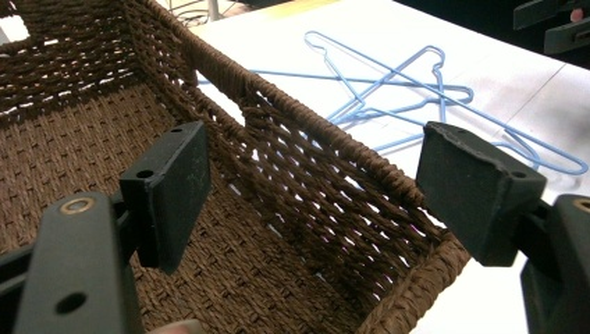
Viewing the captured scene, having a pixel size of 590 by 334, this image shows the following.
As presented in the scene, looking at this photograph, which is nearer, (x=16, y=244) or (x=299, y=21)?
(x=16, y=244)

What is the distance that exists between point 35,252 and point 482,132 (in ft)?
1.306

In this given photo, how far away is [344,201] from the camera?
0.529ft

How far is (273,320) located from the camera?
0.191 m

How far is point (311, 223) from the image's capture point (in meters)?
0.194

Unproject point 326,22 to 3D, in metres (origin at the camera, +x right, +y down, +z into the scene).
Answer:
(0.058, -0.255, 0.534)

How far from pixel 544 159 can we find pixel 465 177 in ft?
1.084

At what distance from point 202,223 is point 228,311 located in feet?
0.235

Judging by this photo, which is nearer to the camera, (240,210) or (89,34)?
(240,210)

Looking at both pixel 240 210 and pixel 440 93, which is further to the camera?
pixel 440 93

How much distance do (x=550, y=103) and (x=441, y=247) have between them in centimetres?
43.1

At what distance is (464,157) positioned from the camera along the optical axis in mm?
85

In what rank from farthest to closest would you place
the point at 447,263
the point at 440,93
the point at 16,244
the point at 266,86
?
the point at 440,93
the point at 16,244
the point at 266,86
the point at 447,263

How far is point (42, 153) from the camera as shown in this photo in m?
0.273

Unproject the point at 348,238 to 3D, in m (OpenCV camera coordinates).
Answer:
(0.031, 0.041, 0.171)

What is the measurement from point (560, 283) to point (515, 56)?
0.565 m

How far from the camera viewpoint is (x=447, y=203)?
92 millimetres

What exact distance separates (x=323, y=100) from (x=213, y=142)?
15.9 centimetres

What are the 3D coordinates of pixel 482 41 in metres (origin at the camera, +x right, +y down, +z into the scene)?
(0.332, -0.221, 0.525)

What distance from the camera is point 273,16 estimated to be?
23.22 inches

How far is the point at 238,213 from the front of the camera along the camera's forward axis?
0.245 meters

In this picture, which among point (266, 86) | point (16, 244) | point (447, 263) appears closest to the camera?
point (447, 263)

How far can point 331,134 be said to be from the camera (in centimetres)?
15.0
